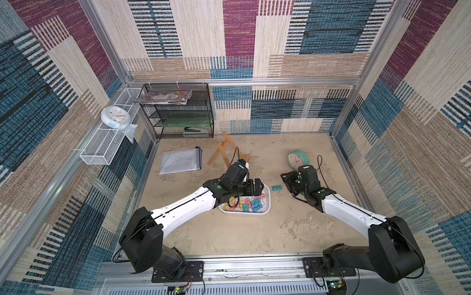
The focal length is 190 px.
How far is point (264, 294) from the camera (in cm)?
70.8
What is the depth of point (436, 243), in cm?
63.3
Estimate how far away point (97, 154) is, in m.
0.697
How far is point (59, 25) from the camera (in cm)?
59.8
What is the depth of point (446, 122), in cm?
58.5
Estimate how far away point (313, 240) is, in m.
0.824
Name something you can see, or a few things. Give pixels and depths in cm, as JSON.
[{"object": "black stapler on shelf", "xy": [188, 129], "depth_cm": 112.8}, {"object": "magazine on shelf top", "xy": [158, 97], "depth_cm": 88.4}, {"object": "white wire mesh basket", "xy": [101, 149], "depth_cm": 71.4}, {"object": "black mesh shelf rack", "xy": [194, 119], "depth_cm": 112.2}]
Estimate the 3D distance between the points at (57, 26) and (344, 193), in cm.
134.3
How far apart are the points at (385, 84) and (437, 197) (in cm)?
49.4
